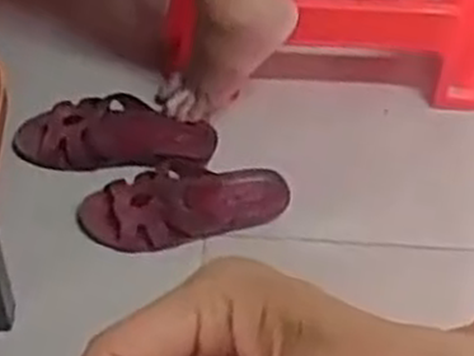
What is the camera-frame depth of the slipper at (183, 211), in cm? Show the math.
Edges: (80, 229), (283, 179)
Real size parallel to the image plane ≈ 22.2 cm
Apparent size = √((283 − 80)² + (229 − 179)²) = 209 px
Focal length ≈ 910 px
Distance from the camera = focal length × real size ÷ apparent size = 910 × 22.2 ÷ 209 = 96.7 cm
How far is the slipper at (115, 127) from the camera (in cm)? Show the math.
Edges: (11, 144), (217, 133)
Real size parallel to the image plane ≈ 22.6 cm
Apparent size = √((217 − 11)² + (144 − 133)²) = 206 px
Distance from the camera = focal length × real size ÷ apparent size = 910 × 22.6 ÷ 206 = 99.8 cm
